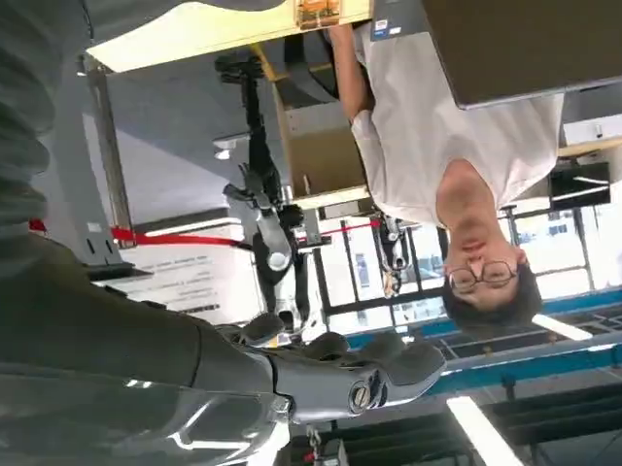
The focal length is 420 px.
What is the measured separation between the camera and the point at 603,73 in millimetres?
265

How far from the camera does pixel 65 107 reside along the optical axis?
4.496 feet

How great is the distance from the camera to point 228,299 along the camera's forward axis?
26.510 ft

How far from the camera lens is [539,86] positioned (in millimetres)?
266

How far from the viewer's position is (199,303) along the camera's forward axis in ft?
26.640

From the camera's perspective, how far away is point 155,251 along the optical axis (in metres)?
8.177

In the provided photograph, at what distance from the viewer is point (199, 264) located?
8.122 metres

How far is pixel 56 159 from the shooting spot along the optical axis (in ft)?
4.176

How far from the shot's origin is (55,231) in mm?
1260
